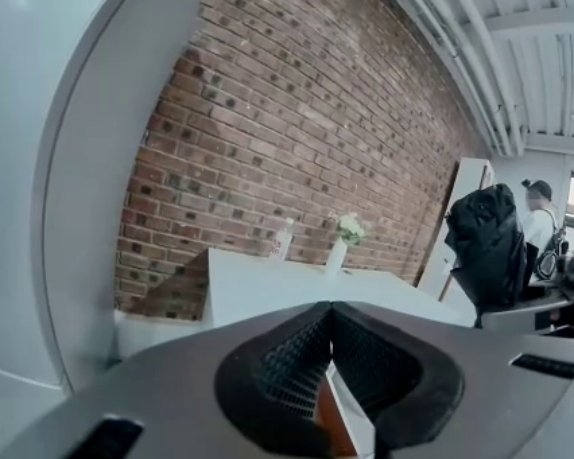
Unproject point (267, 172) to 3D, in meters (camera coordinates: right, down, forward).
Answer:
(-0.086, -0.234, 0.835)

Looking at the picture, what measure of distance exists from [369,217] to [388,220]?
194 mm

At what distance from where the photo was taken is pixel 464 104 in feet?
4.141

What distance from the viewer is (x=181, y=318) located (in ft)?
2.930

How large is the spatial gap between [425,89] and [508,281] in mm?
1556

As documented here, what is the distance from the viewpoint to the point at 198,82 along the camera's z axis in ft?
2.024

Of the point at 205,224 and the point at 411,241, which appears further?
the point at 411,241

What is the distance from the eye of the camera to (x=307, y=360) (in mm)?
91

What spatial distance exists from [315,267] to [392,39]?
4.715 ft

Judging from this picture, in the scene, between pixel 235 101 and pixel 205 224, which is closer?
pixel 235 101

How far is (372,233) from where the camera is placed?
121.3cm

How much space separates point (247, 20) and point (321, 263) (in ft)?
3.929

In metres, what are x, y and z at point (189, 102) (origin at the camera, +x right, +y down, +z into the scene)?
(-0.369, -0.439, 0.634)

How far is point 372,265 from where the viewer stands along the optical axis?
1.316 meters

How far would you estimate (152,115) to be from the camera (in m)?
0.604

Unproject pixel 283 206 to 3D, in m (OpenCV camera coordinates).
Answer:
(-0.016, -0.102, 0.916)

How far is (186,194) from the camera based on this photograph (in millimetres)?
744

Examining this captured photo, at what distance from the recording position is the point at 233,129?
727mm

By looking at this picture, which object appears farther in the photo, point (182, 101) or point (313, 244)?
point (313, 244)

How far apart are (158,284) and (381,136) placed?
1335mm

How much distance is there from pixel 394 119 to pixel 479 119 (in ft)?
5.112
